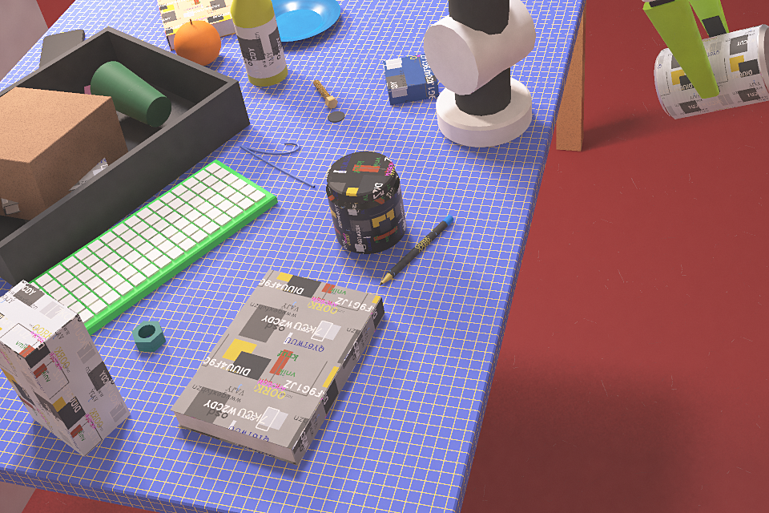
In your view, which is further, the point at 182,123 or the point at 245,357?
the point at 182,123

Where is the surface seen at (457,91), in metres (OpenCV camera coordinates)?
(0.095, -0.213, 1.237)

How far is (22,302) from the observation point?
938mm

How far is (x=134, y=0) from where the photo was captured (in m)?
1.701

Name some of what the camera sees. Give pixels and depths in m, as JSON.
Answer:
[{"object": "keyboard", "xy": [154, 244], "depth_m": 1.198}, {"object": "box", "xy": [57, 369], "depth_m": 0.921}]

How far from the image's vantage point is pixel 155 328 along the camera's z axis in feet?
3.598

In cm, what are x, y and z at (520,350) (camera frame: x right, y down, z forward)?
(31.4, 21.7, 221.0)

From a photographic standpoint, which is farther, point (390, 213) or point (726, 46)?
point (390, 213)

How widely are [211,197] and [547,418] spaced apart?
3.567 ft

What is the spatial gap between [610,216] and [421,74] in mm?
1249

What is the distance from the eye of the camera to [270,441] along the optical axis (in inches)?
37.20

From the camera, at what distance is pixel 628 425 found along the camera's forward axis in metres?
2.029

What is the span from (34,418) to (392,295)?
41.5 centimetres

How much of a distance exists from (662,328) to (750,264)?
0.302m

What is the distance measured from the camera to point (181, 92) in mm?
1444

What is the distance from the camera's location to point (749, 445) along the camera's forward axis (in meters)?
1.958

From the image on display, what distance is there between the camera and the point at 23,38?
1.919 meters

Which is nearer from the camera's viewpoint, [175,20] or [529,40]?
[529,40]
